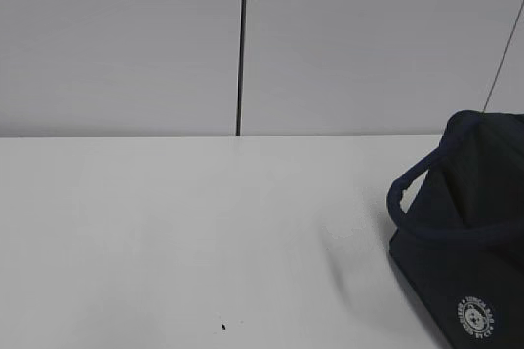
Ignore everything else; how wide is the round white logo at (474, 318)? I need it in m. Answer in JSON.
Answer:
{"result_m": 0.03}
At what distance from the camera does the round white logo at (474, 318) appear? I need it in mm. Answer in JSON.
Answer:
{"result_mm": 376}
